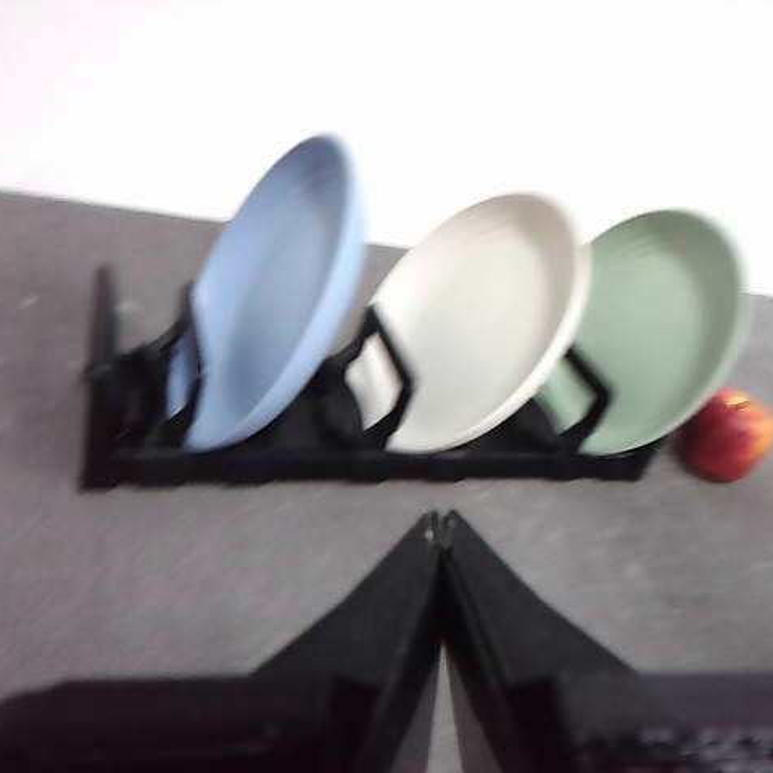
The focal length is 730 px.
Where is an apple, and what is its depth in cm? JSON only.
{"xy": [735, 430], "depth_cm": 59.5}
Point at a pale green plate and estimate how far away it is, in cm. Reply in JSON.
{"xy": [662, 329], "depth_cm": 56.3}
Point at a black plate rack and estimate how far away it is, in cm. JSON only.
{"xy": [319, 442], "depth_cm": 49.2}
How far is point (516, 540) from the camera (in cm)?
48.0
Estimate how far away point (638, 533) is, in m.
0.53
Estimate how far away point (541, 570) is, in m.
0.46
